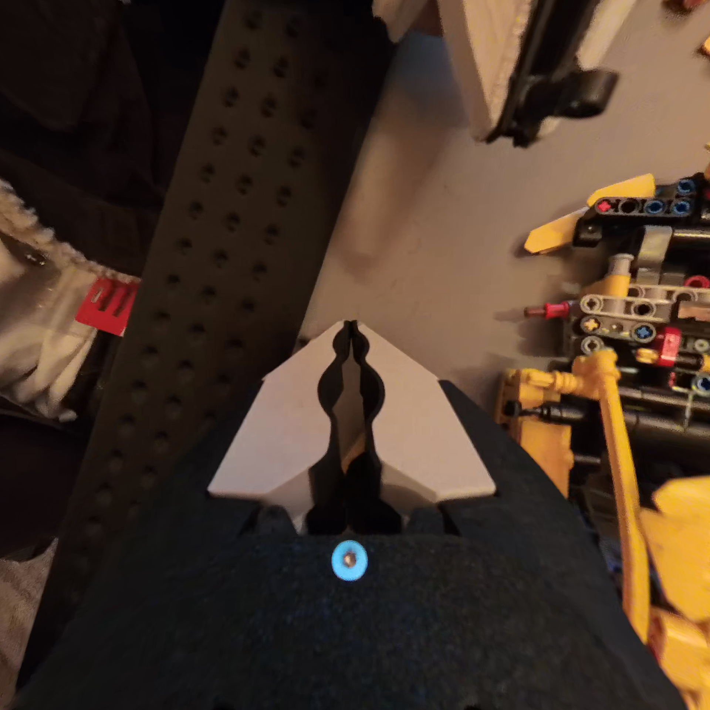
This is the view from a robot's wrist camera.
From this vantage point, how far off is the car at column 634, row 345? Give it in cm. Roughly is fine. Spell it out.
Eleven centimetres

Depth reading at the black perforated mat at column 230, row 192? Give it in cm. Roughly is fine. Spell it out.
Sixteen centimetres

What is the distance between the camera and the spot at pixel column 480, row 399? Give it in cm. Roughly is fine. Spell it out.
Fifteen centimetres

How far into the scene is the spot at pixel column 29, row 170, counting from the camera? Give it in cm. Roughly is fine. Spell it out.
Seventeen centimetres

